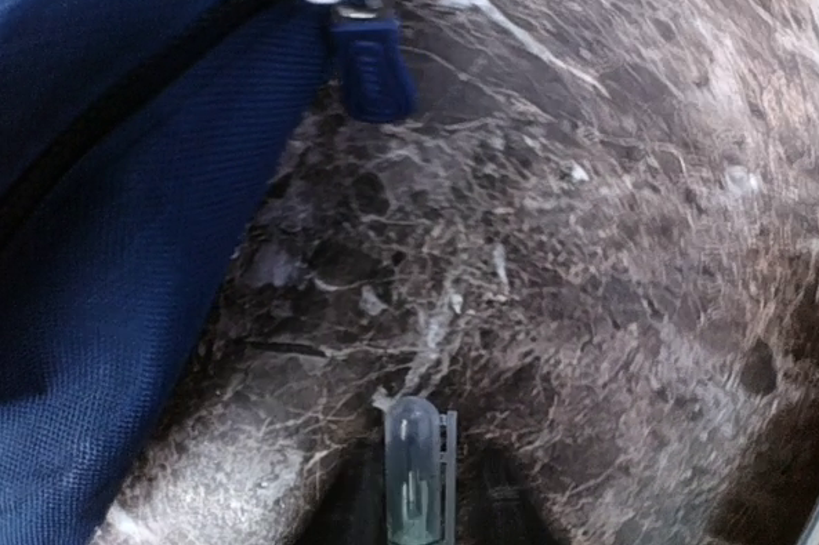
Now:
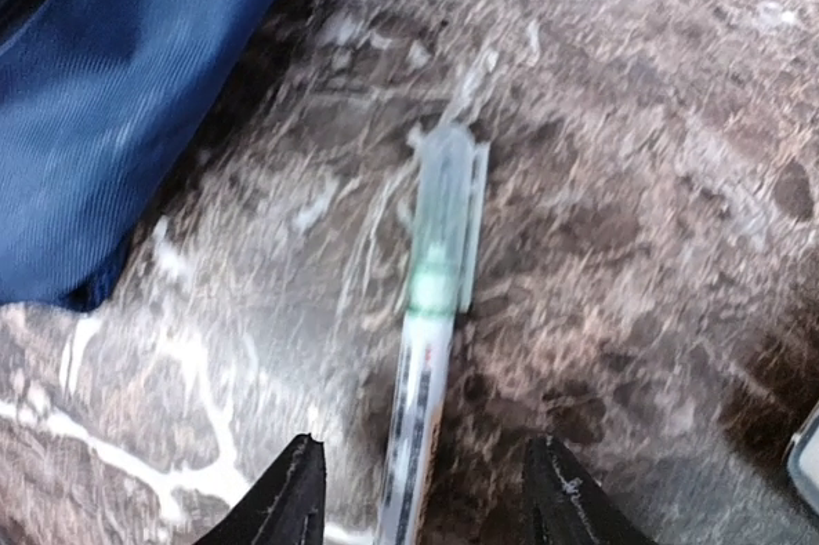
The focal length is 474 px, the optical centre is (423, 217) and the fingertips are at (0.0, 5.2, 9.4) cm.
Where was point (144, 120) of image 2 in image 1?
[88, 470]
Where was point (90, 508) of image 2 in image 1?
out of view
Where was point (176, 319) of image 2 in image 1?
out of view
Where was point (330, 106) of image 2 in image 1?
[279, 366]
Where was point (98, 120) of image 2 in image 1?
[26, 463]
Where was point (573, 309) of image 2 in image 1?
[560, 535]
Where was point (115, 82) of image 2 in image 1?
[33, 418]
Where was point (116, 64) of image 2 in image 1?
[31, 403]
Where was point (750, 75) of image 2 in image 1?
[720, 263]
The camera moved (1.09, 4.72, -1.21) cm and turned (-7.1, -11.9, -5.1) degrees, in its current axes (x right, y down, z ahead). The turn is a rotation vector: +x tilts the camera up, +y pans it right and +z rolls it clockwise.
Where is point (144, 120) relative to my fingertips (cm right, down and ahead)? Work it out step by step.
In image 1: (88, 470)
Lens distortion: too large to triangulate
Estimated depth ≈ 8.3 cm
Right of the camera ≈ -5.6 cm
Down from the camera ≈ -2.0 cm
From the fingertips = (right, down, depth) - fingertips = (-5.6, -2.0, 8.3) - (0.0, 5.2, 9.4) = (-5.6, -7.2, -1.1) cm
Would the fingertips close on that exact spot? no
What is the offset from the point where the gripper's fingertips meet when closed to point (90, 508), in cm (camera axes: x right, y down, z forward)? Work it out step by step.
In image 1: out of view, so can't triangulate
Estimated depth ≈ 11.6 cm
Right of the camera ≈ -11.8 cm
Down from the camera ≈ 10.3 cm
From the fingertips = (right, down, depth) - fingertips = (-11.8, 10.3, 11.6) - (0.0, 5.2, 9.4) = (-11.8, 5.1, 2.2) cm
Would the fingertips close on that exact spot? no
